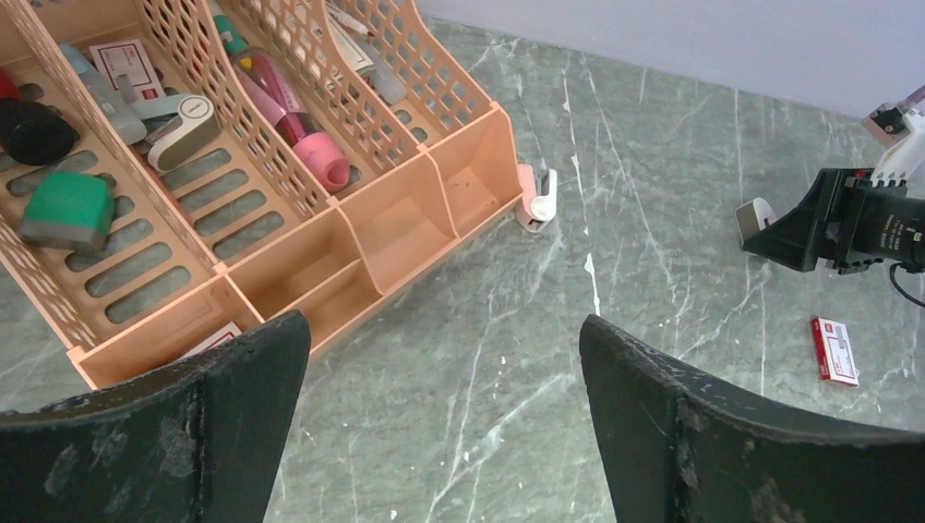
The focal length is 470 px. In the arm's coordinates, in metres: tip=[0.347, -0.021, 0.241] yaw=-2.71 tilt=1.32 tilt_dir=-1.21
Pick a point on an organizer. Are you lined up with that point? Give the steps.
Organizer: at (271, 247)
Where the gripper would land, going straight down: (359, 408)
Offset right in the picture: about -0.072 m
Offset up in the picture: about 0.080 m
Picture right, in the arm's axes = (cos(yaw), sin(yaw)) = (cos(-2.71), sin(-2.71)) = (-0.908, -0.418)
Picture up, in the arm's axes = (-sin(yaw), cos(yaw)) = (0.418, -0.908)
Move = offset right * picture right + offset up * picture up = -0.072 * (-0.908, -0.418) + 0.080 * (0.418, -0.908) = (0.099, -0.043) m
Goal = tip + move = (0.347, -0.021) + (0.099, -0.043) = (0.446, -0.064) m
Length of the move = sqrt(0.099^2 + (-0.043)^2) = 0.108 m
Lined up (within 0.02 m)? 0.108 >= 0.02, so no
